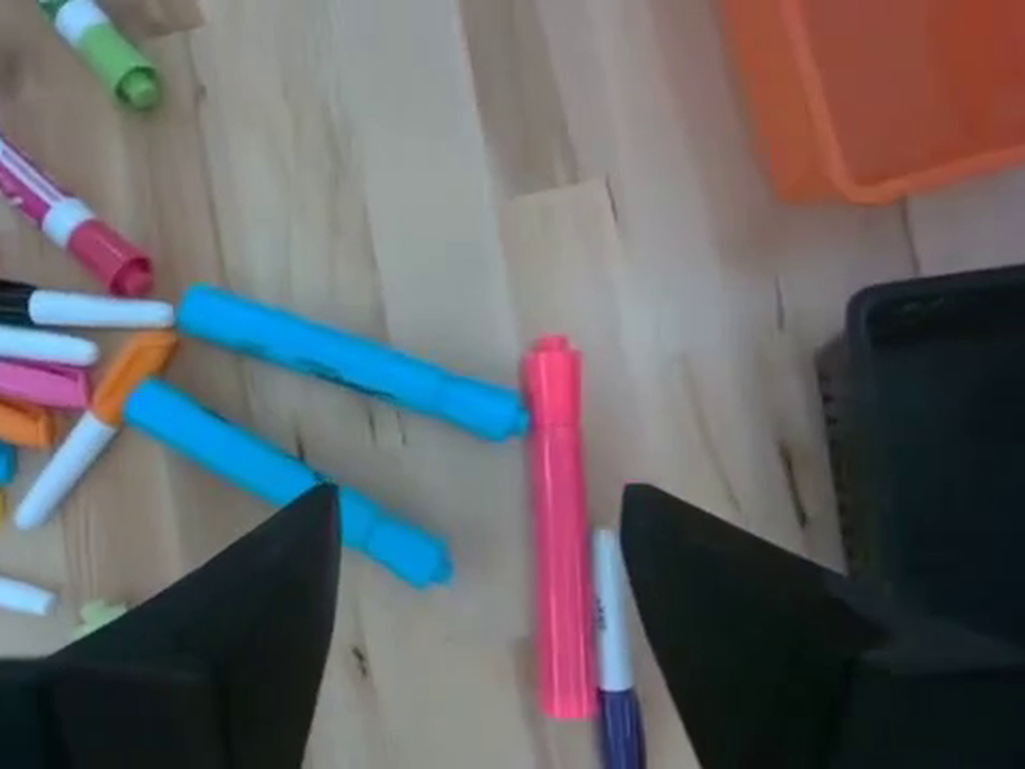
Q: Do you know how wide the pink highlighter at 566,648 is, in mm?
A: Approx. 17 millimeters.
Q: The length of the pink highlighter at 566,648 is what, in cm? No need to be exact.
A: Approx. 12 centimeters.
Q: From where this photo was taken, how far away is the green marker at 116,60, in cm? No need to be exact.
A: Approx. 24 centimeters.
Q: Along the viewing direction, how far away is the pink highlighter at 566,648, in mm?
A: Approx. 218 millimeters.
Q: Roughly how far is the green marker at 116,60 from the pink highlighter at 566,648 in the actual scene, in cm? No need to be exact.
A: Approx. 25 centimeters.
